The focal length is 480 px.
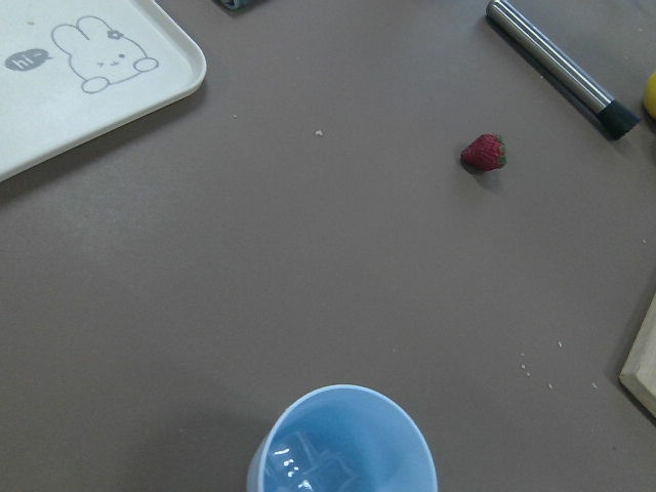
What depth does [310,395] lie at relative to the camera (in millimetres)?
237

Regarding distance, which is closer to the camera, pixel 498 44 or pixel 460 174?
pixel 460 174

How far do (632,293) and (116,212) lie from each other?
0.420 m

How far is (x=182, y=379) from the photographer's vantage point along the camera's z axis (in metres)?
0.275

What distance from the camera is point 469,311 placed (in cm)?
35.5

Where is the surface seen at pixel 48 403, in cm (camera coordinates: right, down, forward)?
(-14.8, 8.2, 25.1)

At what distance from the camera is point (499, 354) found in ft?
1.134

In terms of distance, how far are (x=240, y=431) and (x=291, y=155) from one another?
0.205 meters

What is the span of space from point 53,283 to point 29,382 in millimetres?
57

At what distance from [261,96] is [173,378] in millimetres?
233

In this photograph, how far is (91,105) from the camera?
338 millimetres

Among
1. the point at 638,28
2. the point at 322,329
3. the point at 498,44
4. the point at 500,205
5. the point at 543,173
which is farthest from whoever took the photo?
the point at 638,28

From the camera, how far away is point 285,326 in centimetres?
30.8

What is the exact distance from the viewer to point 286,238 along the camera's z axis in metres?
0.338

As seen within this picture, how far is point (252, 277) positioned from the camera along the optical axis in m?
0.317

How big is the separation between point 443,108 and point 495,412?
0.276 meters

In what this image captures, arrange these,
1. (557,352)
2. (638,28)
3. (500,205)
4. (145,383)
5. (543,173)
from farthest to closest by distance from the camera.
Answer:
(638,28) > (543,173) > (500,205) > (557,352) > (145,383)

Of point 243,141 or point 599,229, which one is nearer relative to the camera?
point 243,141

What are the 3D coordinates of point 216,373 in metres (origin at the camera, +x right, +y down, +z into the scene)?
(-0.066, 0.074, 0.282)

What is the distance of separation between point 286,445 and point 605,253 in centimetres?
33.1

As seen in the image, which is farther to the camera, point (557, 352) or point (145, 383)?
point (557, 352)

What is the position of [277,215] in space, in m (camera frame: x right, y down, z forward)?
(-0.037, -0.024, 0.344)

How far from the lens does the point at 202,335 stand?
290mm
